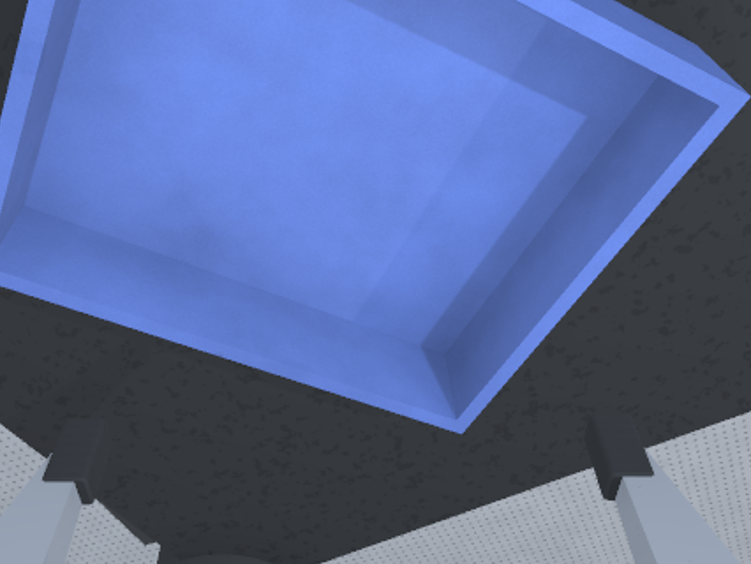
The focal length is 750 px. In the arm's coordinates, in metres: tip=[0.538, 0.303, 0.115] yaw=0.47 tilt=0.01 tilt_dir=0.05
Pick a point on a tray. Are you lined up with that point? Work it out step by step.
Tray: pixel (321, 120)
Where the gripper would land: (340, 117)
Gap right in the image: about -0.006 m
Gap up in the image: about -0.001 m
Image right, in the arm's axes = (cos(yaw), sin(yaw)) = (cos(0.47), sin(0.47)) = (0.892, 0.453)
Image up, in the arm's axes = (-sin(yaw), cos(yaw)) = (-0.453, 0.892)
Move = gap right * image right + gap up * image up = -0.006 * (0.892, 0.453) + (-0.001) * (-0.453, 0.892) = (-0.005, -0.004) m
Goal = tip + move = (0.538, 0.303) + (-0.005, -0.004) = (0.533, 0.299) m
Length of the move = sqrt((-0.005)^2 + (-0.004)^2) = 0.006 m
Lined up (within 0.02 m)? 0.006 < 0.02, so yes
